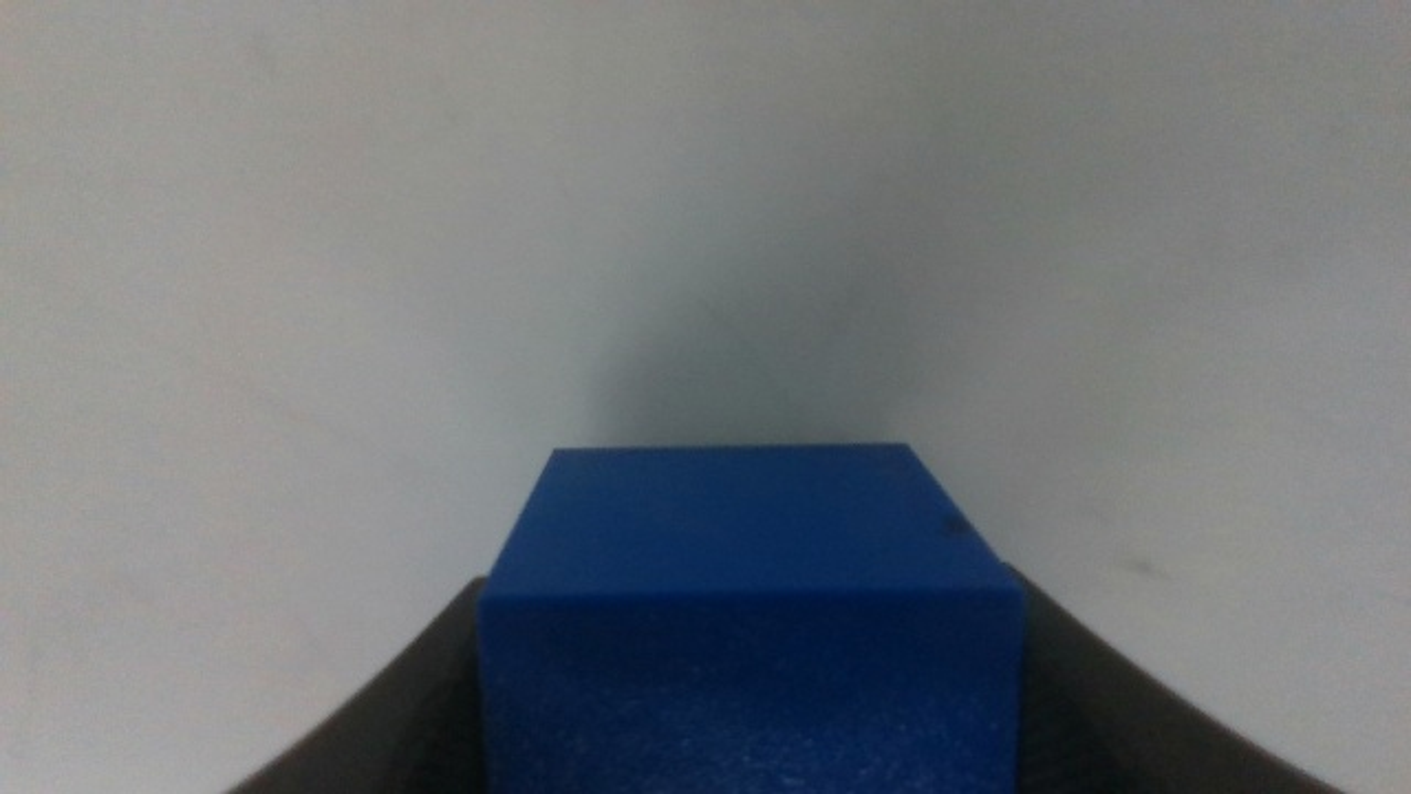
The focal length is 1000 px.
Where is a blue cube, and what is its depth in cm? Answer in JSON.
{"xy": [752, 598], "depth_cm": 9.4}
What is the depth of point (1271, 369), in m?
0.15
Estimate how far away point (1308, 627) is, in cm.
16.3
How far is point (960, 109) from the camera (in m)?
0.14
